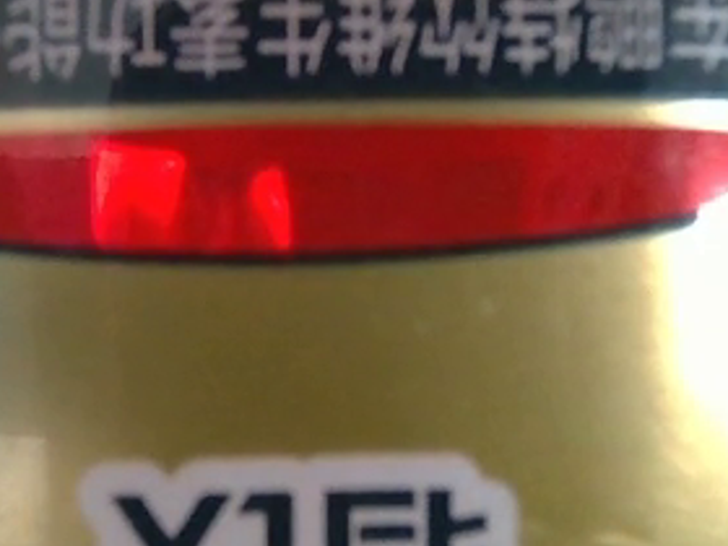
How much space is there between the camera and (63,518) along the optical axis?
0.050m

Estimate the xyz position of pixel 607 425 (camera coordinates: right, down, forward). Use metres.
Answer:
(0.012, 0.008, 0.051)

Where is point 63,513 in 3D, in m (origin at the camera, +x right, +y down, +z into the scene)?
(-0.015, 0.012, 0.050)

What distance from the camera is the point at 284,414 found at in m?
0.051

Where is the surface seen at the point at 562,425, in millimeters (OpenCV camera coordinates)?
(10, 8, 51)

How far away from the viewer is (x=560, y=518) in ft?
0.169

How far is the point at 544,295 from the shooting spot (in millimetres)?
51

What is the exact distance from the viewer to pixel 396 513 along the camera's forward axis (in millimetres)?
51

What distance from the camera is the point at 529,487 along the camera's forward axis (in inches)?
2.03

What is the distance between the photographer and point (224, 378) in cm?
5.1

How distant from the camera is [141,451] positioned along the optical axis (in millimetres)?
51

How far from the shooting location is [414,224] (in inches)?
1.99
